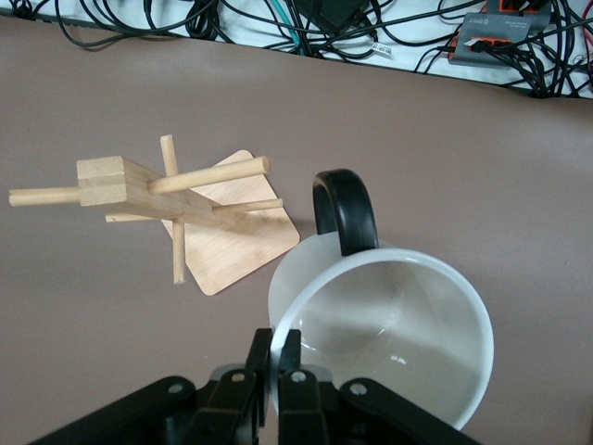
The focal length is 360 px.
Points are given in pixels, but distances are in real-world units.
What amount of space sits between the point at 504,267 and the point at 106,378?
23.75 inches

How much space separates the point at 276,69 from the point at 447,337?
482 mm

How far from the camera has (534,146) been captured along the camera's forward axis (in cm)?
53.3

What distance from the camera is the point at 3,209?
530 millimetres

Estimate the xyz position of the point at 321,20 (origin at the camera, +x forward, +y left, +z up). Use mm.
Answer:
(530, -33, 305)

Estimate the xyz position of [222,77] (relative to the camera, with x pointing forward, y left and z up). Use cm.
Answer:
(53.9, 11.5, 22.4)

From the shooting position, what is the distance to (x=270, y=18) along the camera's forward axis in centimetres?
54.6

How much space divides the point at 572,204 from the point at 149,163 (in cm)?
63.1

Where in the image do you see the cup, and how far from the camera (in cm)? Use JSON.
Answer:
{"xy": [389, 325], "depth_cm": 20.5}

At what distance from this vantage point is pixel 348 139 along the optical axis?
1.751ft

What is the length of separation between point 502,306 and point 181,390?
1.748ft

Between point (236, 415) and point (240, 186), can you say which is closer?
point (236, 415)

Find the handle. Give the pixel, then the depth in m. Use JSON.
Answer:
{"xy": [345, 209], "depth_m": 0.141}

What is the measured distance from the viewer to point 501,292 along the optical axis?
52.1 cm

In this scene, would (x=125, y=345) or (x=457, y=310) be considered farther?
(x=125, y=345)

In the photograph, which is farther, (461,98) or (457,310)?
(461,98)

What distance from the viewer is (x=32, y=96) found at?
1.771ft

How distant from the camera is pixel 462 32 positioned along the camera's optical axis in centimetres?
51.3

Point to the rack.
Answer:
(168, 198)

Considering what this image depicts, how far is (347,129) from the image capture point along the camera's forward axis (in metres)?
0.534
